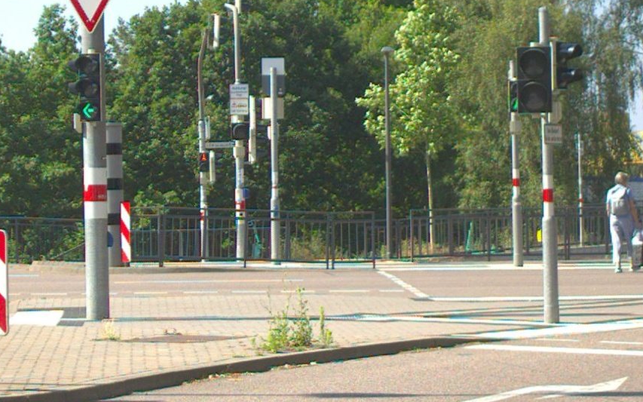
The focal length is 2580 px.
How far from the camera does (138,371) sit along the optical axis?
20773 mm

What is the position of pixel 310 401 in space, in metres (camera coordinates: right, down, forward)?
(-0.08, 1.47, 19.05)

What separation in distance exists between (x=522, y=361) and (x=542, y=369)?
3.30 ft

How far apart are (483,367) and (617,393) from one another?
287 centimetres

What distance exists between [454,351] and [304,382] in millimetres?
4296

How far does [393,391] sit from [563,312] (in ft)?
39.5

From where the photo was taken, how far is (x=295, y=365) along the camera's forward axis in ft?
73.7

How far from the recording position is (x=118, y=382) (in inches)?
768

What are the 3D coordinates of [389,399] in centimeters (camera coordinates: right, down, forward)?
(51, 147, 1931)

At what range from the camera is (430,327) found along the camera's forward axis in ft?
93.2

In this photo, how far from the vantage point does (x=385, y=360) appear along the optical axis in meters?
23.5

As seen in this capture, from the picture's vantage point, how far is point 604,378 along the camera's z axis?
21.5 metres

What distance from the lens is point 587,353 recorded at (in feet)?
80.1

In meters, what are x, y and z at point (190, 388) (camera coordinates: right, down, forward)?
(-1.03, 1.47, 20.36)

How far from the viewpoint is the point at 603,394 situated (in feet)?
64.7

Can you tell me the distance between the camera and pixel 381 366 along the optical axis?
22693mm
